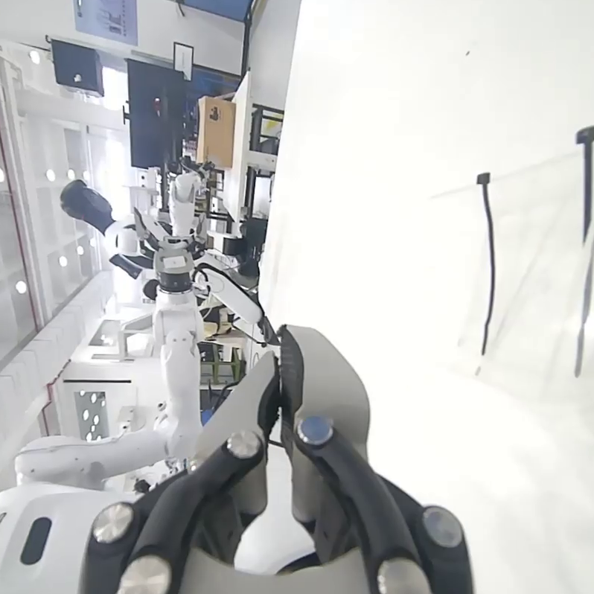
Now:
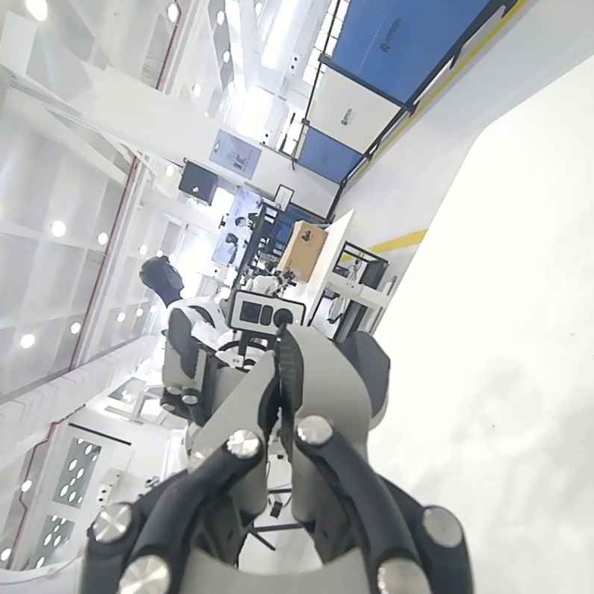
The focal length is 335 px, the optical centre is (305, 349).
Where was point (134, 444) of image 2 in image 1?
[134, 380]
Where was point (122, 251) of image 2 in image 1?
[28, 184]
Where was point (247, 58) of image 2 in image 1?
out of view
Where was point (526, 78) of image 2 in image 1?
out of view
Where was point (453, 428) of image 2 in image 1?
[308, 257]
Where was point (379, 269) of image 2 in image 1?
hidden
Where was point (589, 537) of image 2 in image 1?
[342, 281]
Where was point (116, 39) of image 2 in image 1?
out of view
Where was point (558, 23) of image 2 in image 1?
out of view
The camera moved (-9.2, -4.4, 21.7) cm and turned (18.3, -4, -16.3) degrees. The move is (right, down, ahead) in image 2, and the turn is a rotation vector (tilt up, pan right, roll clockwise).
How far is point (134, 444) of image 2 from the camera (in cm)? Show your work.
Same point in image 1: (134, 380)
Lens distortion: small
Without the rotation = (134, 380) rotated by (-18.3, 4, 16.3) degrees = (136, 441)
Parallax in y = 441 − 444 = -3 px, too small to triangulate
Depth ≈ 494.5 cm
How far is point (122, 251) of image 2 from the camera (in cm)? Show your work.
Same point in image 1: (28, 184)
Lens distortion: small
Without the rotation = (28, 184) rotated by (-18.3, 4, 16.3) degrees = (128, 251)
Parallax in x = 128 − 122 = 6 px, too small to triangulate
Depth ≈ 473.7 cm
